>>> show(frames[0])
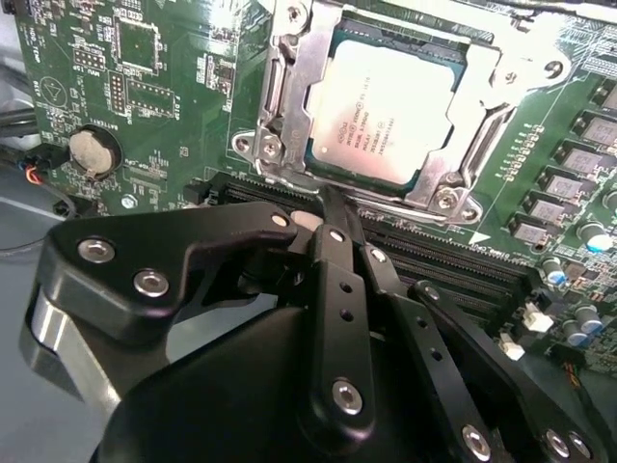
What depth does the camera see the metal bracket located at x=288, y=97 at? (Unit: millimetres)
Roughly 135 millimeters.
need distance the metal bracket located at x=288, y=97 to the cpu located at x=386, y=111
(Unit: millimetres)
Roughly 34 millimeters.
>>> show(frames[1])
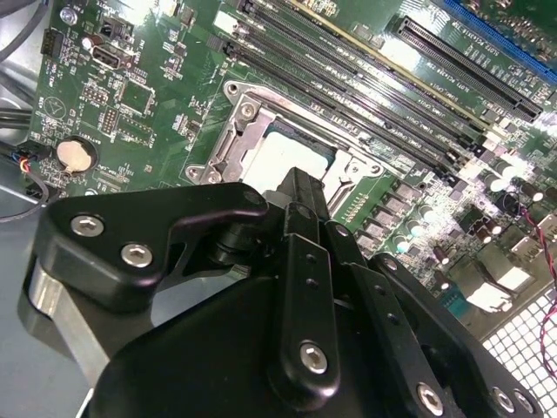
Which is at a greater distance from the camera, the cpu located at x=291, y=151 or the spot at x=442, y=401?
The cpu located at x=291, y=151.
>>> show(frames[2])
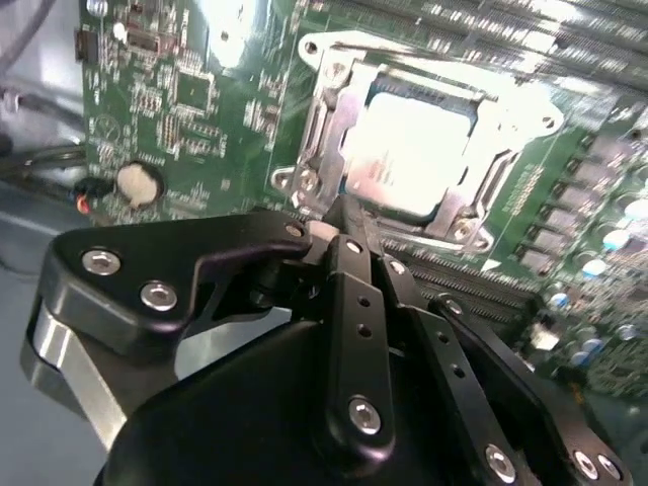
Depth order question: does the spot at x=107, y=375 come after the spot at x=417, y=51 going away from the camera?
No.
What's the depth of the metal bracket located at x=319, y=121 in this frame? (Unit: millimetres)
Roughly 161 millimeters.
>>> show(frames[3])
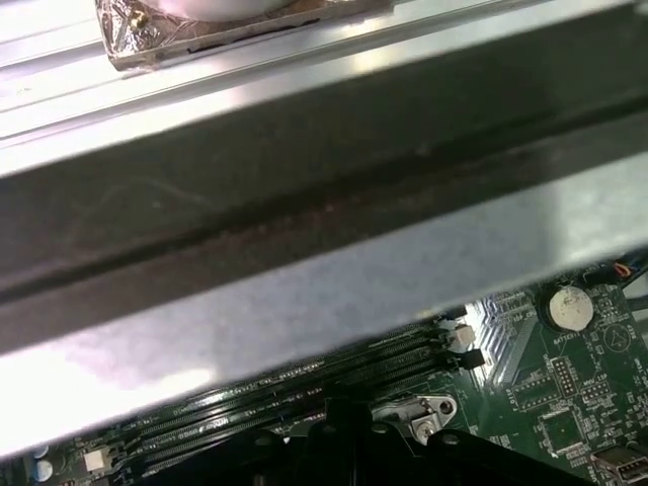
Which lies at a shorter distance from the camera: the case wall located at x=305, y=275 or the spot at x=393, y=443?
The case wall located at x=305, y=275.
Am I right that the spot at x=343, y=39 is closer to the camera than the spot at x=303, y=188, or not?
No.
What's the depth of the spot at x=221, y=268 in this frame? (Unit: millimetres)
Roughly 28 millimeters.
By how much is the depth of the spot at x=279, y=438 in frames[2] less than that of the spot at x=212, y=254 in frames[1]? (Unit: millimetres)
46 millimeters.
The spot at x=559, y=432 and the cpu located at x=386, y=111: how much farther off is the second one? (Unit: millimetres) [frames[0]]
Roughly 49 millimeters.
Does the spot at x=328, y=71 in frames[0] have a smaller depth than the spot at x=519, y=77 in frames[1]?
Yes.
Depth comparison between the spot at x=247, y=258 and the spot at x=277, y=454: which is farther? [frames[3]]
The spot at x=277, y=454.
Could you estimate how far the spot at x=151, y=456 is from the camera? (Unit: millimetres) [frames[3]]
Roughly 165 millimeters.
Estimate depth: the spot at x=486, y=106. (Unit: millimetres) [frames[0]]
Roughly 124 millimeters.
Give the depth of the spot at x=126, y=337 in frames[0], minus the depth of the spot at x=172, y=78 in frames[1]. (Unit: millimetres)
-121 millimeters.
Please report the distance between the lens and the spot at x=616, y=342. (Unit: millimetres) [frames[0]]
Roughly 174 millimeters.
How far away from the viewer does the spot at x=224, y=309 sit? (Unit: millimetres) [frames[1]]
Roughly 73 millimeters.
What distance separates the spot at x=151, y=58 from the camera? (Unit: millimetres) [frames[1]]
Roughly 182 millimeters.
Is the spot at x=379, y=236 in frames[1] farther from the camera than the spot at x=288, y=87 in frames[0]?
Yes.
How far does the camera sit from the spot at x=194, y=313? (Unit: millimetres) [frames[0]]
Roughly 97 millimeters.
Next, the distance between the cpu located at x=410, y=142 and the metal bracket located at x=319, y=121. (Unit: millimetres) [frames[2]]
Roughly 37 millimeters.
